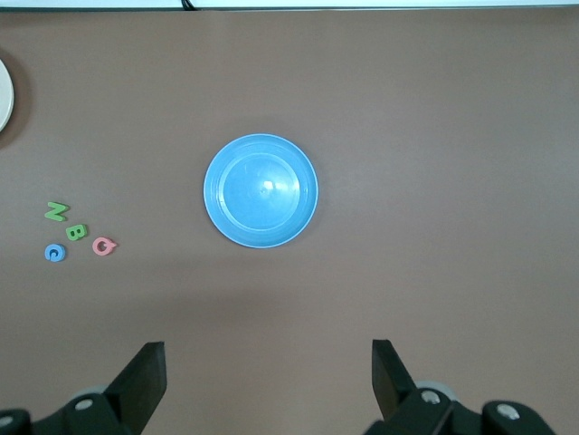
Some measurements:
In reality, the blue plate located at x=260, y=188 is 19.9cm wide.
